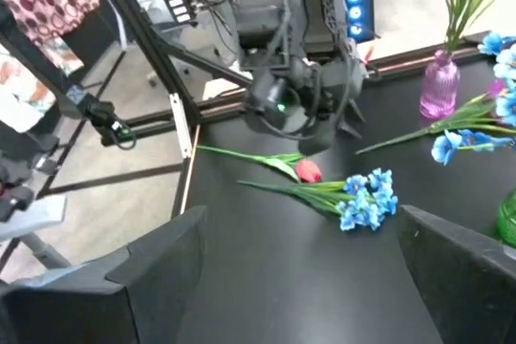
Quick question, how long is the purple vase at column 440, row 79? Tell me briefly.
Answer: About 12.7 centimeters.
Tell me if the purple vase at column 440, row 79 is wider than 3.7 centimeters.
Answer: yes
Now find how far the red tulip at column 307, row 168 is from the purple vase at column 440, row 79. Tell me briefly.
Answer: About 29.0 centimeters apart.
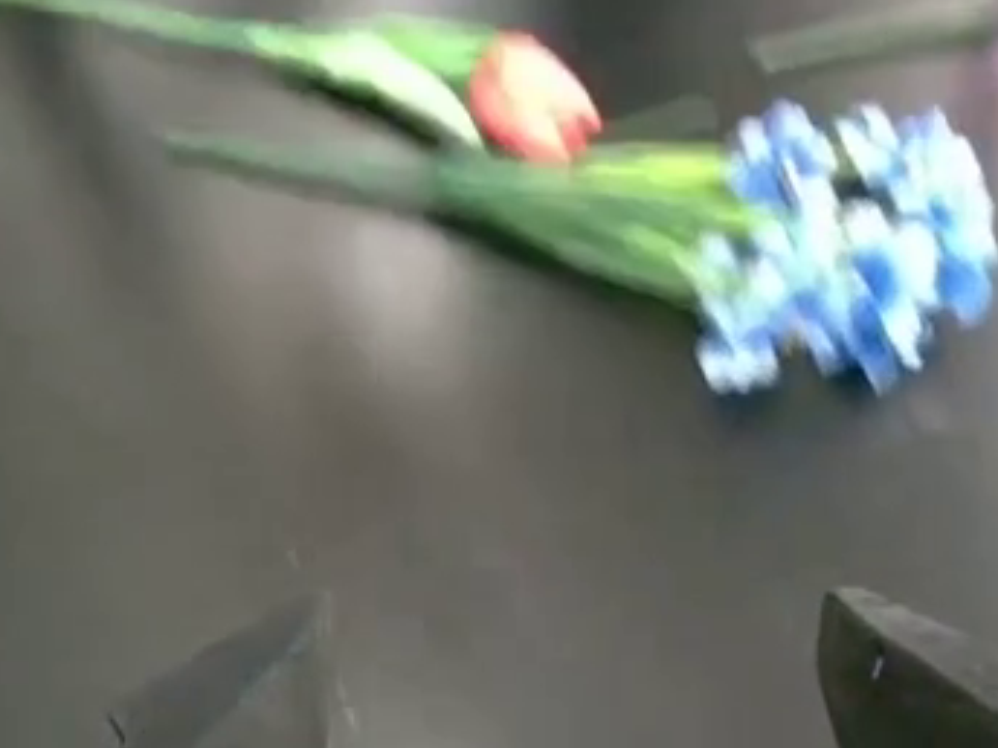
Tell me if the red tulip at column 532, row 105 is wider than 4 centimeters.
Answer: yes
